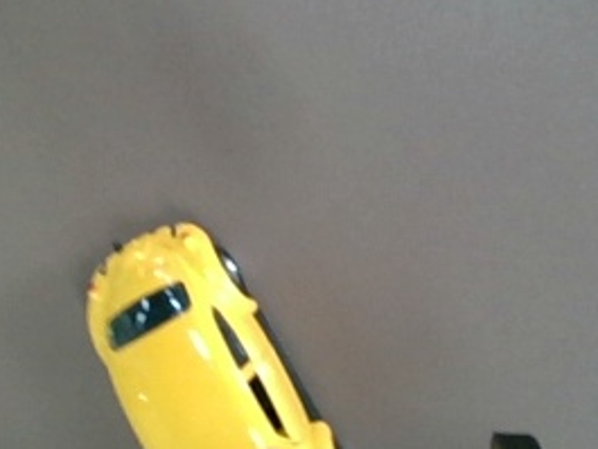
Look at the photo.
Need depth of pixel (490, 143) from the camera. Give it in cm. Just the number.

26.6

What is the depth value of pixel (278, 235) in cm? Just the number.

27.5

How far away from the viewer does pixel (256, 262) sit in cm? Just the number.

27.6

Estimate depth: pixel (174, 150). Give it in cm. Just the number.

27.4

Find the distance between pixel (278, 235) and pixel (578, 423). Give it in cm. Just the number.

10.8

